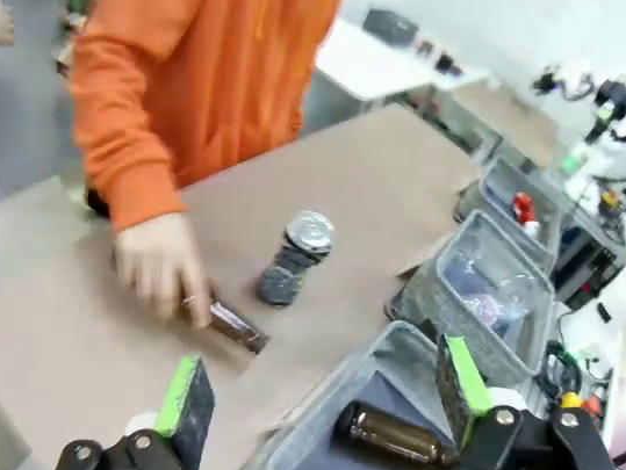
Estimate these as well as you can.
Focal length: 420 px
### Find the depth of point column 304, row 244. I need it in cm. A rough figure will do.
46

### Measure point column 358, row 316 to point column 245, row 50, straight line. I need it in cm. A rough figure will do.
42

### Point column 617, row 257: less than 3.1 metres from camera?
yes

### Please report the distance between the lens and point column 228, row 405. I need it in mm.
427

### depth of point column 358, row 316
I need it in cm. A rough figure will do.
59

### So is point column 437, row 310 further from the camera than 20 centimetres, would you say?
yes

